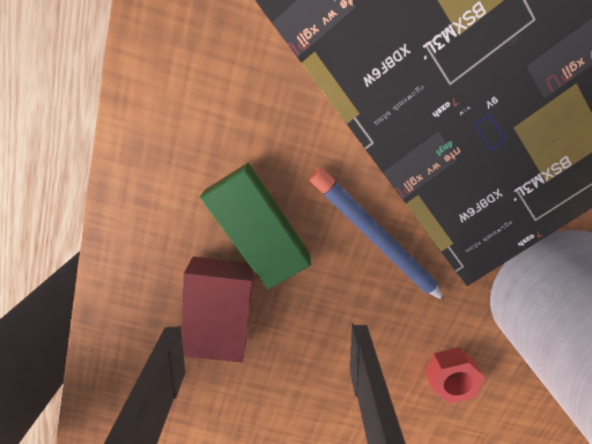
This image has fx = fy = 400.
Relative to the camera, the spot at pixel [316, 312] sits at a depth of 28.0 cm.
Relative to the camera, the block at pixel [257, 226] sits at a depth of 23.7 cm.
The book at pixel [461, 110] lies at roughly 21.6 cm from the camera.
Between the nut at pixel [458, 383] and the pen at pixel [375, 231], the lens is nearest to the pen.
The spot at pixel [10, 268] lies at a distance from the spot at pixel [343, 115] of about 109.2 cm.
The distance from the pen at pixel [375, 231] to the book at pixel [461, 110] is 8.3 cm.
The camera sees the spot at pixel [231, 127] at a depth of 23.5 cm.
